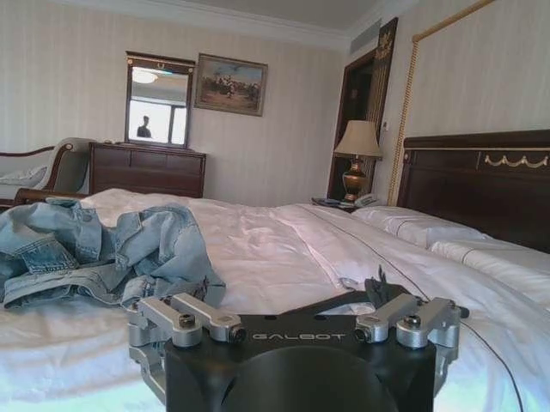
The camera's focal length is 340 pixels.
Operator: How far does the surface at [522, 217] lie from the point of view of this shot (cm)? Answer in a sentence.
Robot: The camera is separated from the surface at [522, 217] by 156.9 centimetres.
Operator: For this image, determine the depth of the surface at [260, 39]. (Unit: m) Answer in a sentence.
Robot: The surface at [260, 39] appears at a camera distance of 3.890 metres.
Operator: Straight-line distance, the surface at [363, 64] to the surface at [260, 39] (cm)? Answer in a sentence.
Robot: The distance separating the surface at [363, 64] and the surface at [260, 39] is roughly 121.8 centimetres.
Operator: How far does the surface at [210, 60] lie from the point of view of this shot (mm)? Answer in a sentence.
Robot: The range from the camera to the surface at [210, 60] is 3832 millimetres.
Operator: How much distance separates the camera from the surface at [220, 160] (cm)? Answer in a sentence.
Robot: The surface at [220, 160] is at a depth of 405.9 centimetres.
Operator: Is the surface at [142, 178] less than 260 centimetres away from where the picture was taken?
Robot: No
